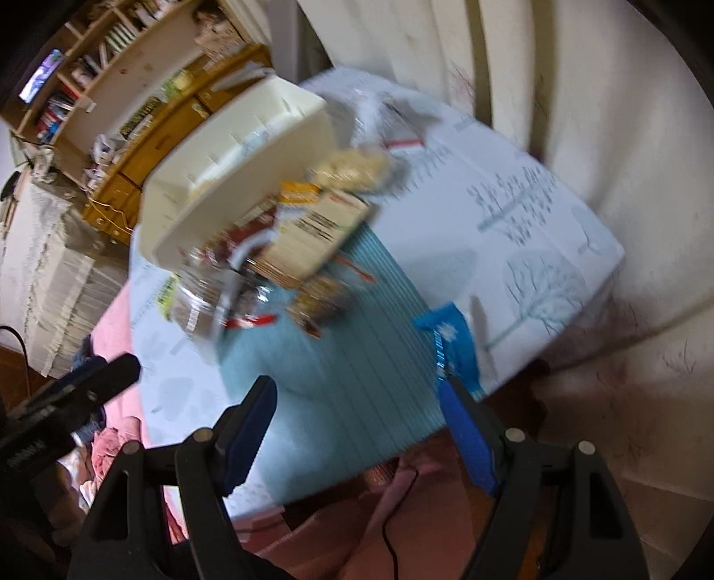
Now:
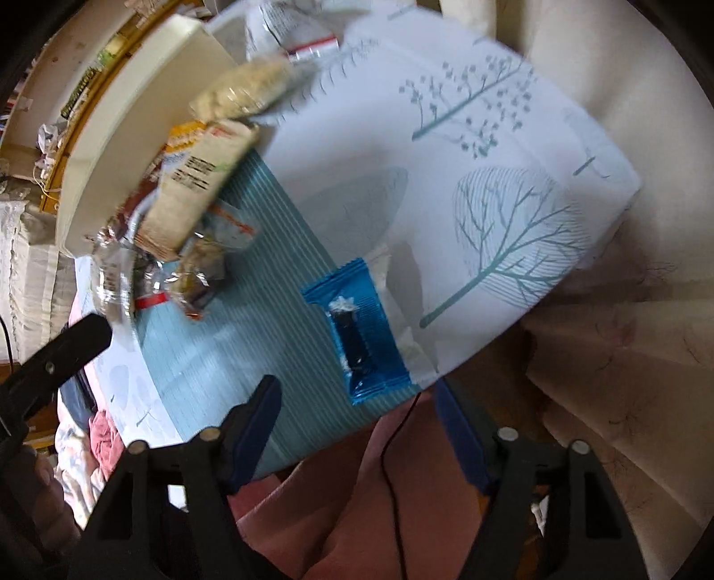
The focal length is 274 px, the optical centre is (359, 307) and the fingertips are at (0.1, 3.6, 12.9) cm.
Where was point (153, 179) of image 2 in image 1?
[263, 220]
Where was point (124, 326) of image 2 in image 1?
[212, 341]
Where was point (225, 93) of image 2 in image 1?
[345, 170]
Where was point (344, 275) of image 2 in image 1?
[442, 312]
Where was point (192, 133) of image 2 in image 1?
[306, 193]
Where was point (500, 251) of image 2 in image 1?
[532, 303]
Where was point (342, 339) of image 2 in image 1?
[445, 353]
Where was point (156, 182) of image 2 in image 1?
[269, 224]
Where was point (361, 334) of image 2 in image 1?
[455, 349]
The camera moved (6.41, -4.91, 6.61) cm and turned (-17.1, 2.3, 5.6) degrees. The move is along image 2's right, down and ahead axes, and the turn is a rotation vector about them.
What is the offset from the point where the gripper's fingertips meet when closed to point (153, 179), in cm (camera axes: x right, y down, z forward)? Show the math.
Same point in image 1: (263, 220)
Lens distortion: too large to triangulate
Estimated depth ≈ 18.9 cm
Right of the camera ≈ -20.2 cm
Down from the camera ≈ -12.6 cm
From the fingertips = (right, down, depth) − fingertips = (-20.2, -12.6, 18.9) − (0.1, 3.6, 12.9) = (-20.3, -16.2, 6.0) cm
Between the fingers? no
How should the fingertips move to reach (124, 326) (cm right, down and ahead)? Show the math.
Same point in image 1: (212, 341)
Lens distortion: too large to triangulate
Estimated depth ≈ 20.7 cm
Right of the camera ≈ -24.5 cm
Down from the camera ≈ 2.0 cm
From the fingertips = (right, down, depth) − fingertips = (-24.5, 2.0, 20.7) − (0.1, 3.6, 12.9) = (-24.6, -1.6, 7.8) cm
Between the fingers? no
